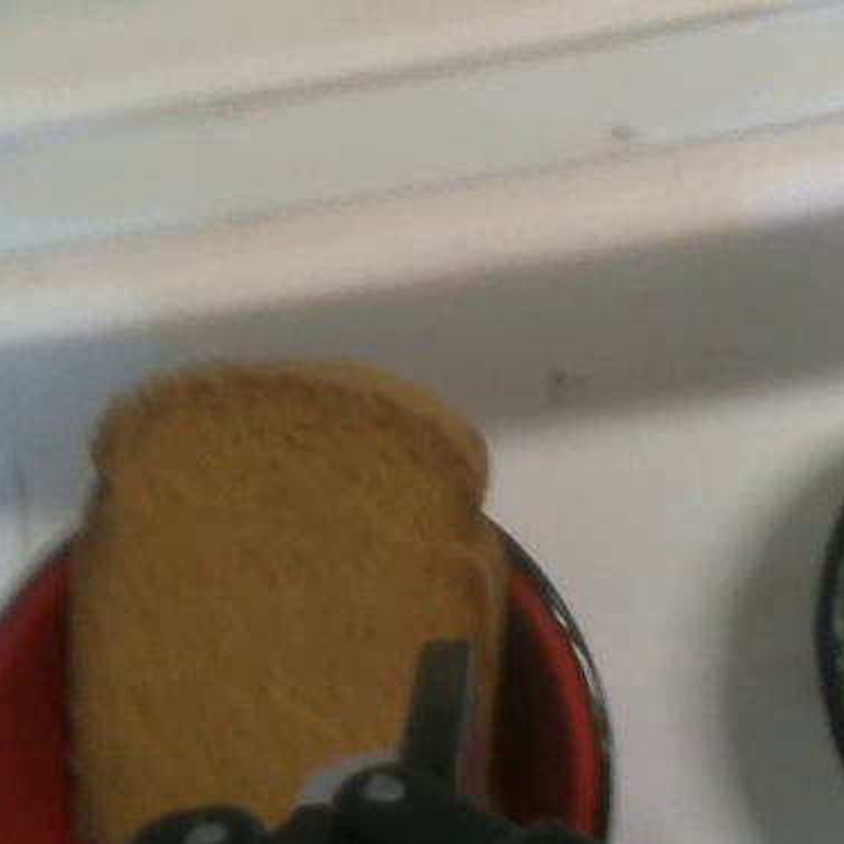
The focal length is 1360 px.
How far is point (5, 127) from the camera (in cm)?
24.6
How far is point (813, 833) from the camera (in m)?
0.357
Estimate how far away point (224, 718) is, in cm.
32.3
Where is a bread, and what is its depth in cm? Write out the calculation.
Location: (283, 533)
Endpoints: (70, 612), (504, 602)
Span in the image = sqrt((504 - 70)^2 + (612 - 602)^2) = 434 px
True span: about 10.0 cm
Distance from the camera = focal length * true span / span in the image = 1360 * 10.0 / 434 = 31.3 cm
